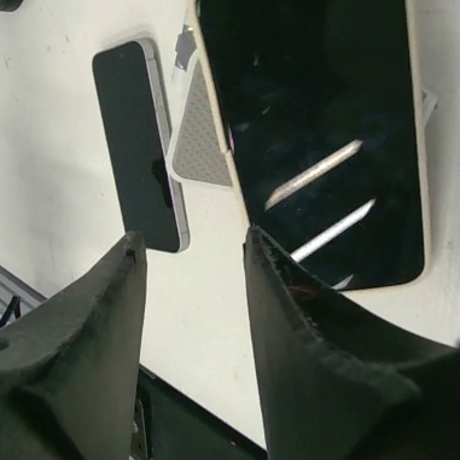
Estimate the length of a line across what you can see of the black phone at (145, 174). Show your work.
Real span: about 14.7 cm
Endpoints: (122, 42), (159, 250)
Apparent span = sqrt((159 - 122)^2 + (250 - 42)^2) = 211 px
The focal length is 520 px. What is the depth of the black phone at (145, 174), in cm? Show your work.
Distance = focal length * real span / apparent span = 520 * 14.7 / 211 = 36.2 cm
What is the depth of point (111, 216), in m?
0.43
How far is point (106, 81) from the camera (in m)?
0.38
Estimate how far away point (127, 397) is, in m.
0.10
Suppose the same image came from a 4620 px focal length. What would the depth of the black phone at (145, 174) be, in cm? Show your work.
Distance = focal length * real span / apparent span = 4620 * 14.7 / 211 = 321.9 cm
